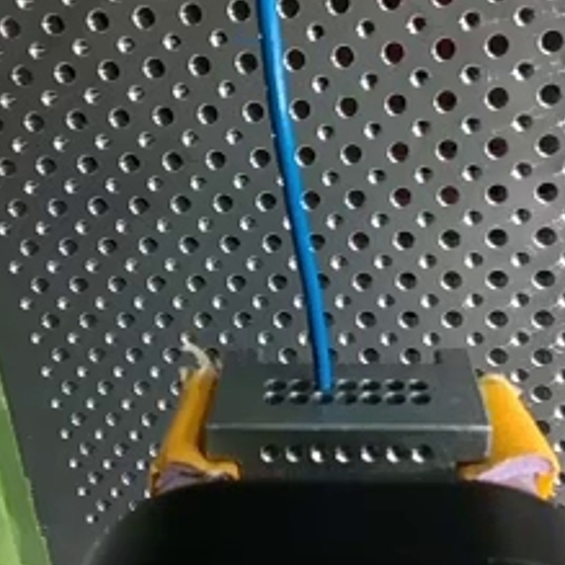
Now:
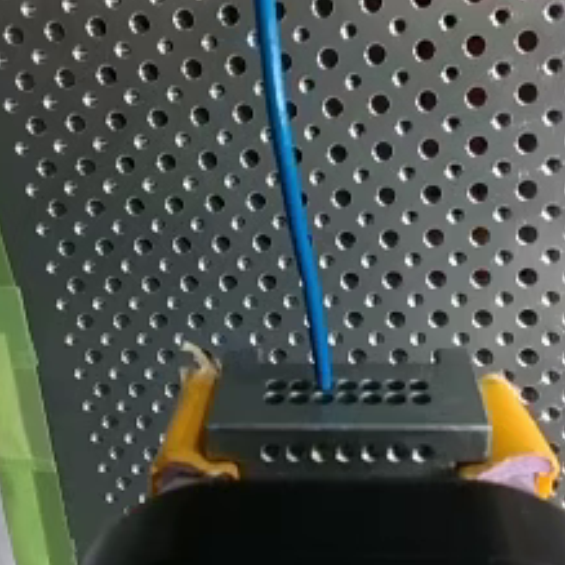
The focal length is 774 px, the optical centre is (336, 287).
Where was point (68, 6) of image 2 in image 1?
out of view
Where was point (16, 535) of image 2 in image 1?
out of view
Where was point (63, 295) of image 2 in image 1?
[5, 219]
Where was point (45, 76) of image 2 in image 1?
out of view
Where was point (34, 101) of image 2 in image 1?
out of view
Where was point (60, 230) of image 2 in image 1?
out of view
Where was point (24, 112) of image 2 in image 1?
out of view
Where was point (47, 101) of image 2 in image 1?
out of view
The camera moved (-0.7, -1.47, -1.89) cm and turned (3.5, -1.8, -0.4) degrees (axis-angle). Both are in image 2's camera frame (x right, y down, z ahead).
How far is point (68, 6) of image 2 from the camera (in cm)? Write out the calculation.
Match in image 1: out of view, so can't triangulate
Depth ≈ 33.7 cm
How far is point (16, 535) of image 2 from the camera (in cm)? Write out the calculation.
Match in image 1: out of view, so can't triangulate
Depth ≈ 47.2 cm
